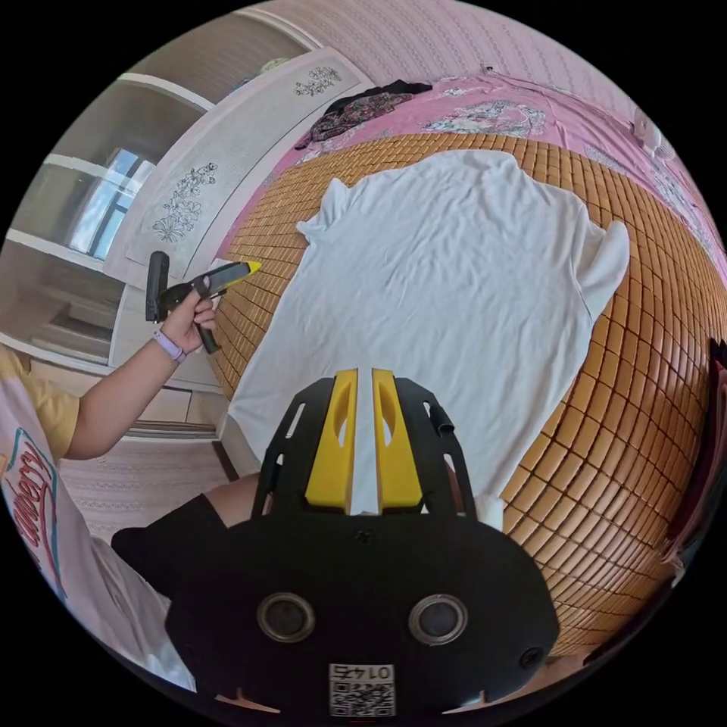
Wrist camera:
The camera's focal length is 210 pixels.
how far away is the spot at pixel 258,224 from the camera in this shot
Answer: 61.1 centimeters.
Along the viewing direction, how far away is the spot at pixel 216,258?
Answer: 78.3 centimeters.
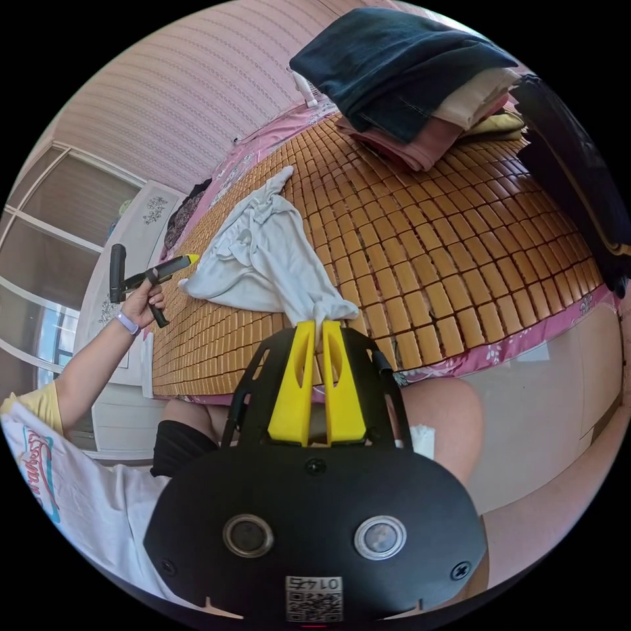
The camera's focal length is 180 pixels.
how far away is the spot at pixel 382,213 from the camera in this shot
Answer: 22.8 centimeters.
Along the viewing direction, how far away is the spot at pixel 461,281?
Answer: 16.1 centimeters.
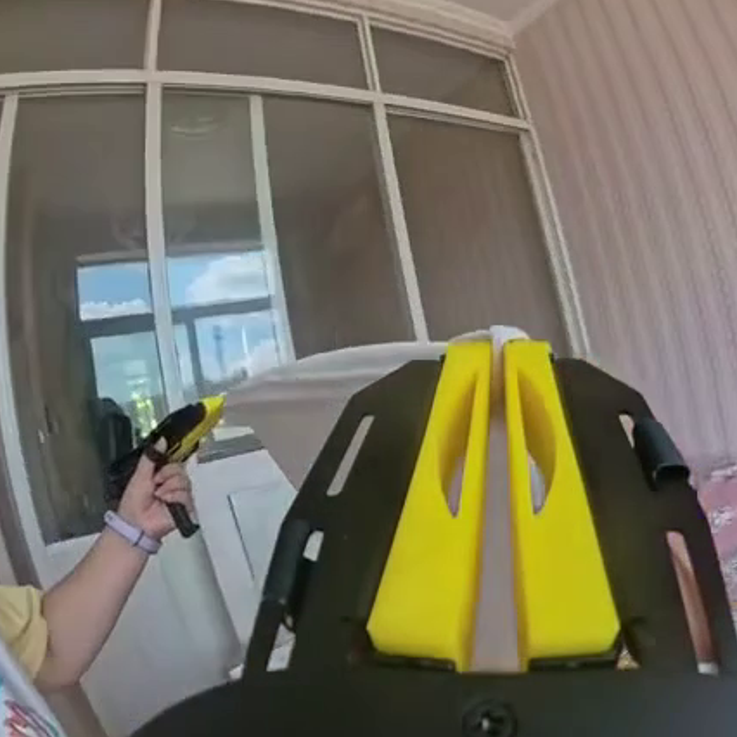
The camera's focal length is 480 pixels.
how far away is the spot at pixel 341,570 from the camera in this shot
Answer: 7.1 centimeters.
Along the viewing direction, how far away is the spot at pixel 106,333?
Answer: 154.6 centimeters.
